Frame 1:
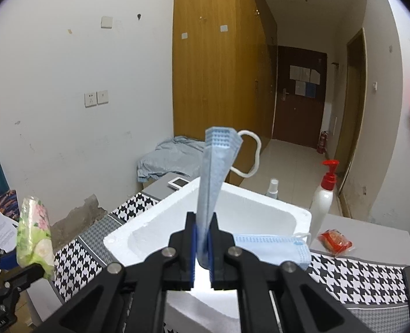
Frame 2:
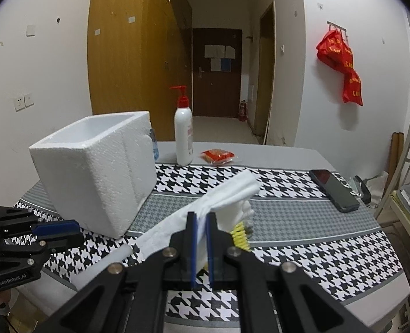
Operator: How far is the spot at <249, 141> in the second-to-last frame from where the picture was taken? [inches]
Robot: 72.4 inches
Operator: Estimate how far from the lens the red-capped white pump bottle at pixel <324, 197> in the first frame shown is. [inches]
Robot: 9.7 inches
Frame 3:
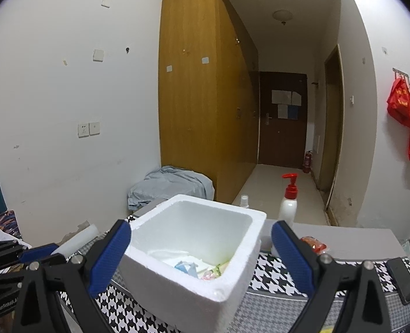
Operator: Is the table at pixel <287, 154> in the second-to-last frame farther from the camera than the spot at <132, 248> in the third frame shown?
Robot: Yes
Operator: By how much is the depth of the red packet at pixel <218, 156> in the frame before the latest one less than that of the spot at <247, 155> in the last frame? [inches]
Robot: 85.6 inches
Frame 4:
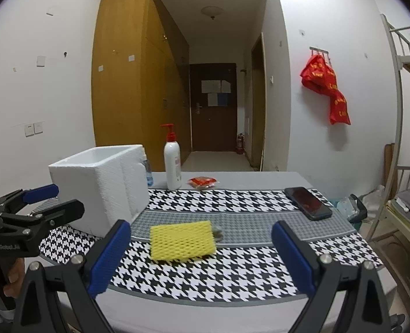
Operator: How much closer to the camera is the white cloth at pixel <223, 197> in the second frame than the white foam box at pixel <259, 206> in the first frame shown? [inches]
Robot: 3.2 inches
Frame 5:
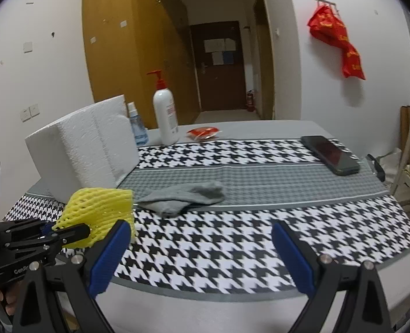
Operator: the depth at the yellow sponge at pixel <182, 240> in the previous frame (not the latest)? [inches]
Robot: 10.5 inches
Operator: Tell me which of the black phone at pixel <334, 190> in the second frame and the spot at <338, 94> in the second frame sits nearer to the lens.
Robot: The black phone at pixel <334, 190> in the second frame
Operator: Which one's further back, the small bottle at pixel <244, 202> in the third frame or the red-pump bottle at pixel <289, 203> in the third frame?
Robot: The small bottle
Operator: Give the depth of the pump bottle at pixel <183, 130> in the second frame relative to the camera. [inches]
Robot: 15.3 inches
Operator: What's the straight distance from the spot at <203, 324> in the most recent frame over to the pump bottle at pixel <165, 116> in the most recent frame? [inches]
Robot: 15.5 inches
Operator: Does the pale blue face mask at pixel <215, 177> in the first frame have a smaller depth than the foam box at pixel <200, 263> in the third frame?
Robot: Yes
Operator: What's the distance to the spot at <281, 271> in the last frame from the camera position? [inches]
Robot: 5.4 inches
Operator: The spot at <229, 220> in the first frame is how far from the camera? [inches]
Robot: 9.2 inches
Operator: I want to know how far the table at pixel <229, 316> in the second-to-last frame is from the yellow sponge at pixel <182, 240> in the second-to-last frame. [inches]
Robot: 5.6 inches
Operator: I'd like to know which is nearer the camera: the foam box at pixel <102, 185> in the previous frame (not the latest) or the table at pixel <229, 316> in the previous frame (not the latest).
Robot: The table
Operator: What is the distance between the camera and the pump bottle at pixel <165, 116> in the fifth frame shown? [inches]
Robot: 15.6 inches
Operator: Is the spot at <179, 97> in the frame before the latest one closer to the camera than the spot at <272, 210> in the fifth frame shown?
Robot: No
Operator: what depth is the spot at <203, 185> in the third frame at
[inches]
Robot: 53.3 inches
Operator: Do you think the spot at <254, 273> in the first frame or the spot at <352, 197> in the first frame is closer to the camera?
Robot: The spot at <254, 273> in the first frame
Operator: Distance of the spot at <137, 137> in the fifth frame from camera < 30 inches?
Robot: Yes
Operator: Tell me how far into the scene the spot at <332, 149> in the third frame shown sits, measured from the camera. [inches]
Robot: 80.0 inches
